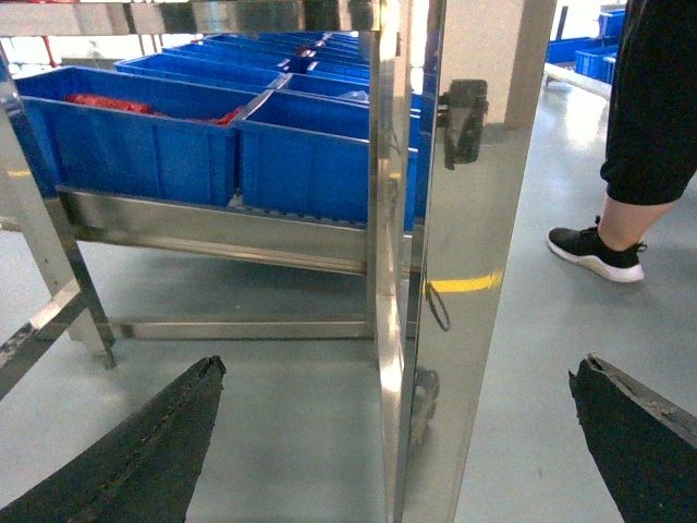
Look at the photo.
Estimate the distance from the camera to the shoe near column 594, row 248. Answer: Close to 50.3 inches.
What distance separates point column 254, row 257 from the camera? Answer: I'd say 35.4 inches.
Point column 170, row 158 is how far from the camera? Answer: Its depth is about 33.0 inches.
